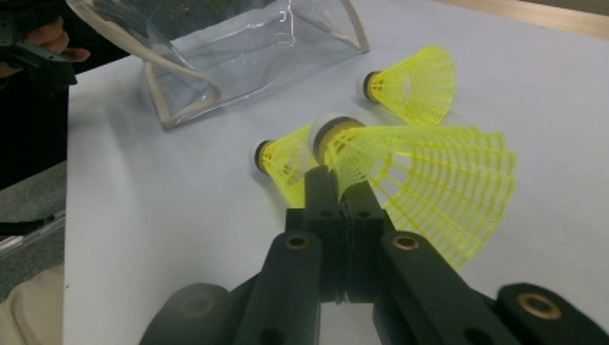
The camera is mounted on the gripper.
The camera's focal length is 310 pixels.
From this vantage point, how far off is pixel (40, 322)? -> Somewhere near 30.7 cm.
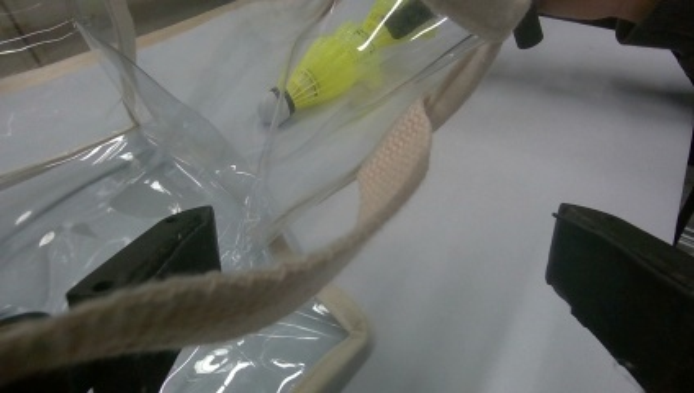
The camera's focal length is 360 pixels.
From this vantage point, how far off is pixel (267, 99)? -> Somewhere near 31.5 cm.
